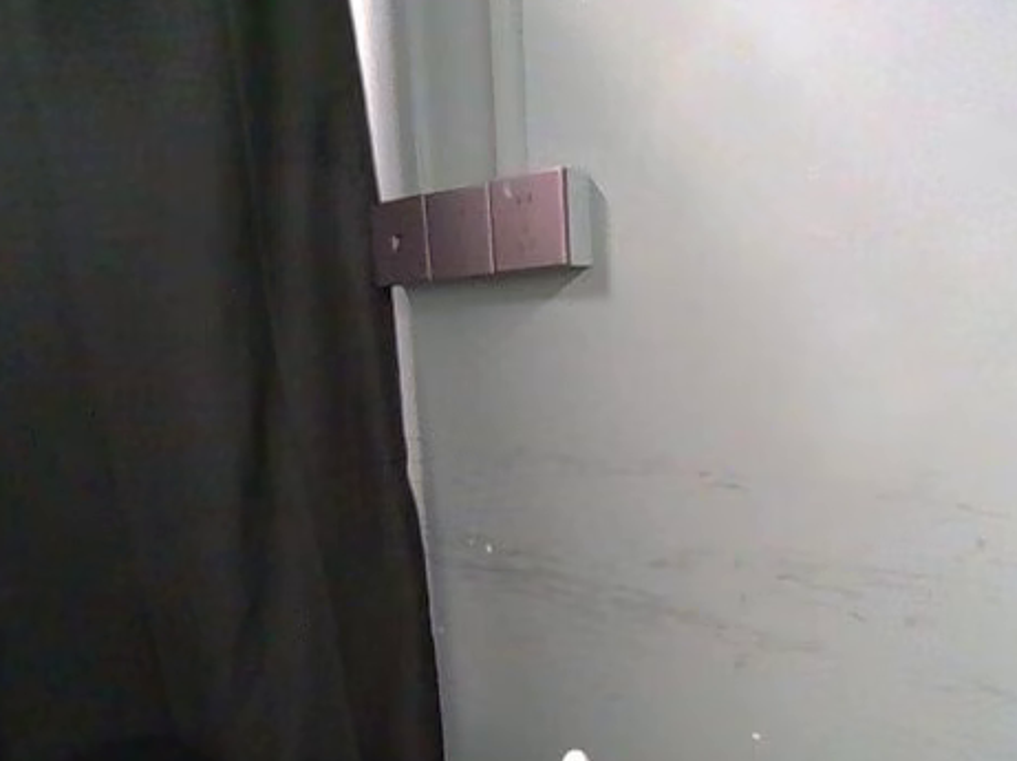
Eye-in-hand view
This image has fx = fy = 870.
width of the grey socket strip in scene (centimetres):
8
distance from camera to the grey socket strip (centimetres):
85
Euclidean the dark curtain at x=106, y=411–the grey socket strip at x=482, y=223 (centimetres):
42
